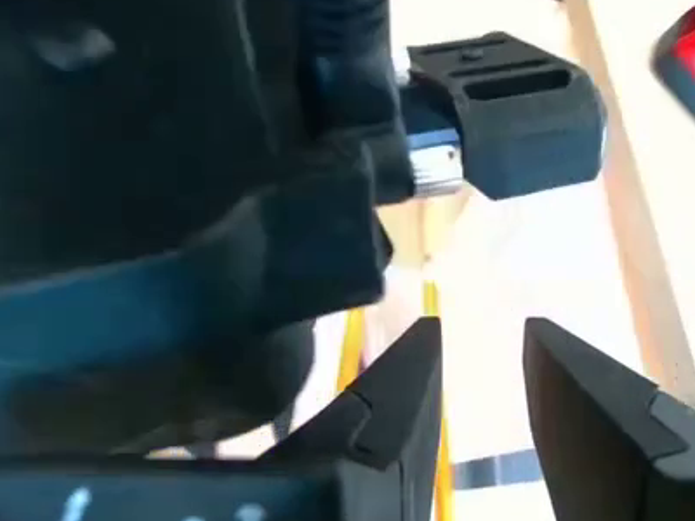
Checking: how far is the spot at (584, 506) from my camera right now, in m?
About 0.070 m
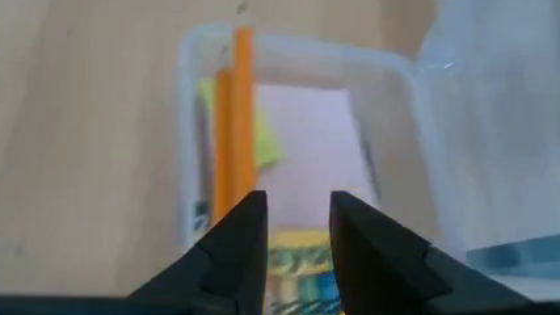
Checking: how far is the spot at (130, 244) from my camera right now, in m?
About 0.166 m
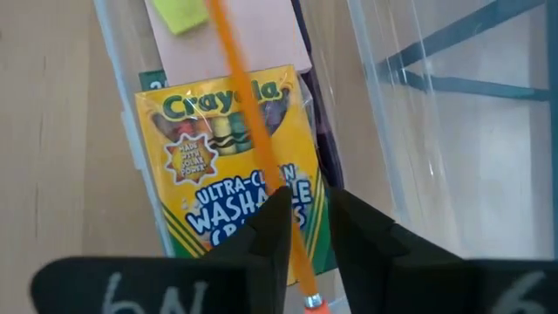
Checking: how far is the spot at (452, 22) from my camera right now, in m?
About 0.239 m
